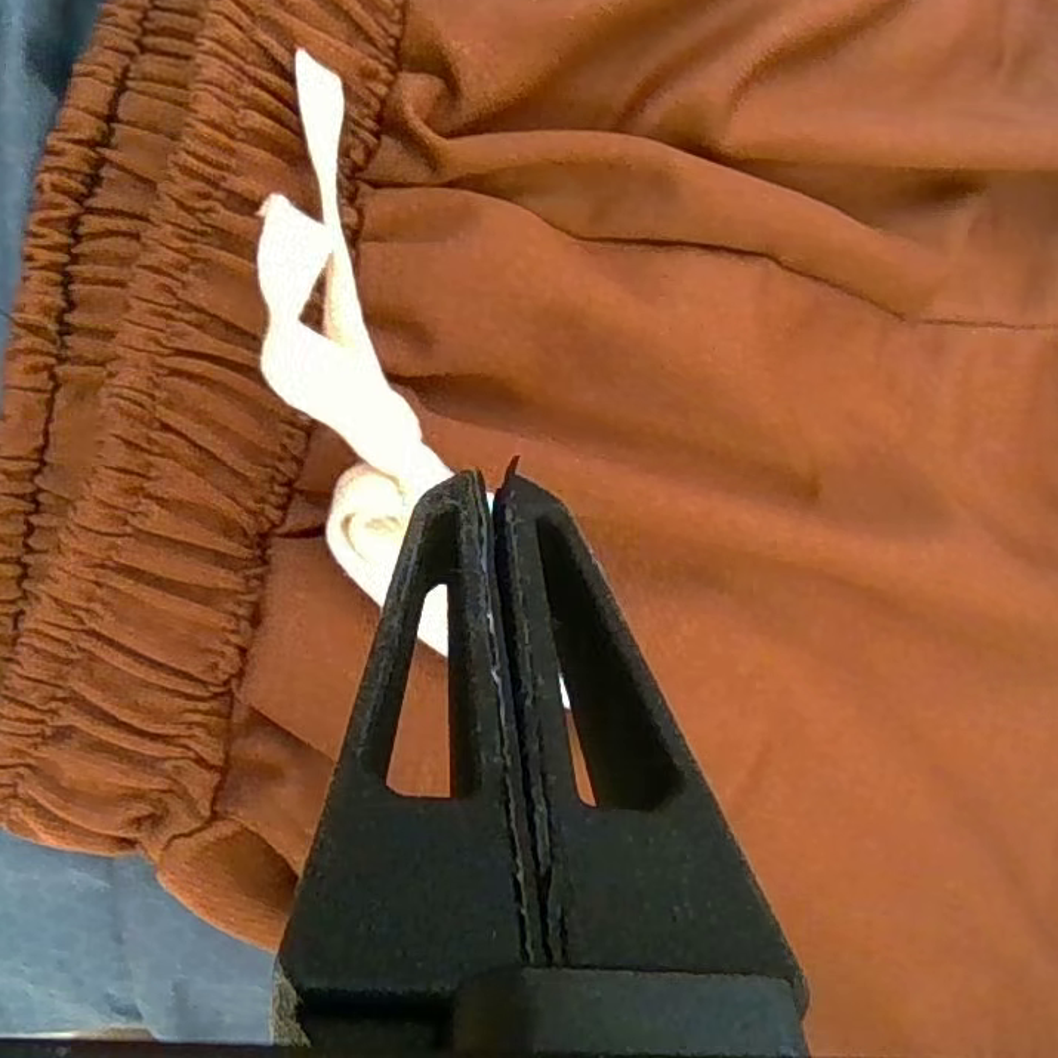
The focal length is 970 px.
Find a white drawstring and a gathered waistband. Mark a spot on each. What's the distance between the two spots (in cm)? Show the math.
White drawstring: pixel (329, 349), depth ≈ 16.0 cm
Gathered waistband: pixel (135, 437), depth ≈ 17.9 cm
Difference across the image ≈ 4.0 cm
Depth difference = 17.9 - 16.0 = 1.9 cm
Distance = √(difference across the image² + depth difference²) = √(4.0² + 1.9²) = 4.4 cm
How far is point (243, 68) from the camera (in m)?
0.180
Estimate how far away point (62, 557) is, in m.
0.179
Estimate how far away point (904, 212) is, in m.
0.221
